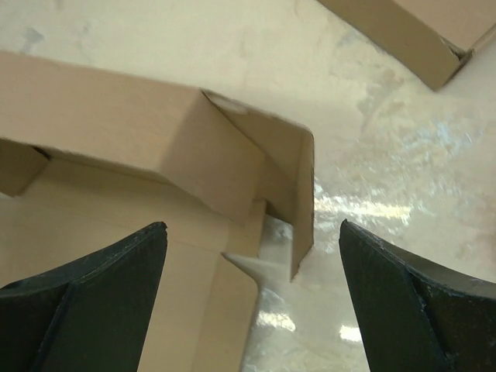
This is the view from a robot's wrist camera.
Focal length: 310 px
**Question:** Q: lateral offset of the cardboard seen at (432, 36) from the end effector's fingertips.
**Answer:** Right 6.4 inches

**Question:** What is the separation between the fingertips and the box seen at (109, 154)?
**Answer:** 3.1 inches

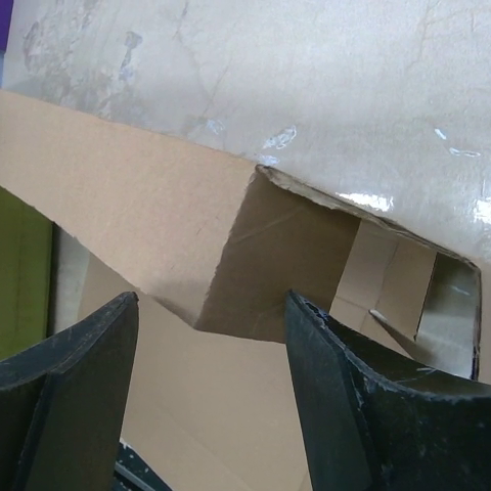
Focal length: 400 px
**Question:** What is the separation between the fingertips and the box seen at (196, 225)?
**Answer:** 1.2 inches

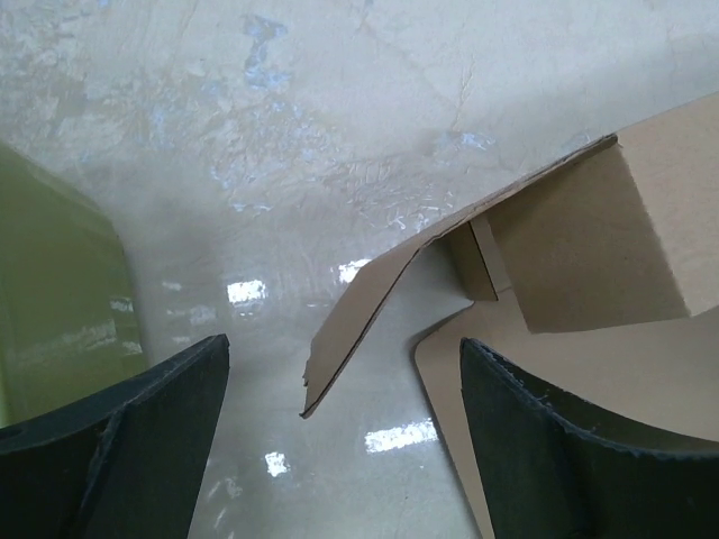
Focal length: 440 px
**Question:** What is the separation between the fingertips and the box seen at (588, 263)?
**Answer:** 3.4 inches

